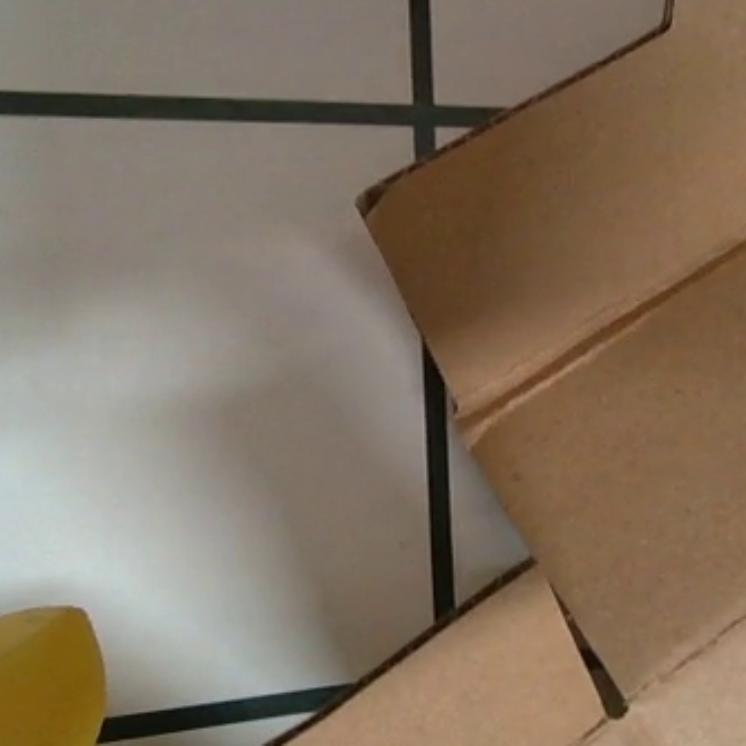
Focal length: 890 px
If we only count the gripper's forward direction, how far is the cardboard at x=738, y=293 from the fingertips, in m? Approximately 0.09 m.
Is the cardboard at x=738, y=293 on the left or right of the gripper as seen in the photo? Right.
